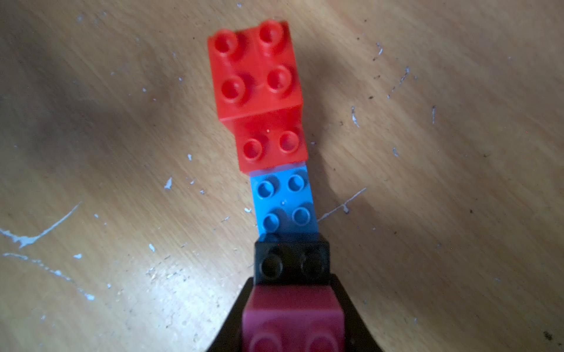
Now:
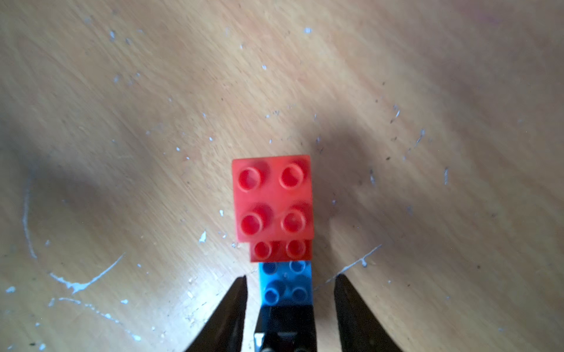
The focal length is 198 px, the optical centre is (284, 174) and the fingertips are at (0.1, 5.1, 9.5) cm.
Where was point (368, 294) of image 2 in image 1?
[351, 243]
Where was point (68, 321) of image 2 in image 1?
[12, 279]
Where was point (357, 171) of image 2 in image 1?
[338, 111]
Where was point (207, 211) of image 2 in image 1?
[174, 155]
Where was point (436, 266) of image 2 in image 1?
[425, 212]
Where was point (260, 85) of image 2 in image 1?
[235, 23]
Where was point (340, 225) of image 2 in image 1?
[320, 168]
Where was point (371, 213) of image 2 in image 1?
[353, 155]
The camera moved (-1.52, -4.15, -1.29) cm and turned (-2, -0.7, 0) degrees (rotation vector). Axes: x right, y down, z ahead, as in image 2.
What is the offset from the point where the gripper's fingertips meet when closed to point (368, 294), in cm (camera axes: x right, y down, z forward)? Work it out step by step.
Match in image 1: (351, 243)
Lens distortion: small
Corrected for the turn = (351, 243) rotated by (2, 0.7, 0) degrees = (353, 236)
Disparity in y = 236 - 294 = -58 px
Pixels from centre = 236 - 174 = 62 px
Depth = (focal length * move down - pixels from centre * move ahead) / disparity = (198 * (-4.15) - 62 * (-1.29)) / (-58) = (-821.7 - (-79.98)) / (-58) = -741.72 / (-58) = 12.8 cm
Right of the camera: about 5.5 cm
Down from the camera: about 7.2 cm
From the fingertips = (right, down, depth) - fingertips = (5.5, 7.2, 12.8) - (0.1, 5.1, 9.5) = (5.4, 2.1, 3.3) cm
Would the fingertips close on that exact spot? no
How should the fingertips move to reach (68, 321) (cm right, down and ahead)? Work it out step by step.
Match in image 1: (12, 279)
Lens distortion: small
Corrected for the turn = (12, 279) rotated by (2, 0.7, 0) degrees = (23, 269)
Disparity in y = 269 - 321 = -52 px
Pixels from centre = 269 - 174 = 95 px
Depth = (focal length * move down - pixels from centre * move ahead) / disparity = (198 * (-4.15) - 95 * (-1.29)) / (-52) = (-821.7 - (-122.55)) / (-52) = -699.15 / (-52) = 13.4 cm
Right of the camera: about -14.7 cm
Down from the camera: about 9.3 cm
From the fingertips = (right, down, depth) - fingertips = (-14.7, 9.3, 13.4) - (0.1, 5.1, 9.5) = (-14.8, 4.2, 3.9) cm
Would the fingertips close on that exact spot? no
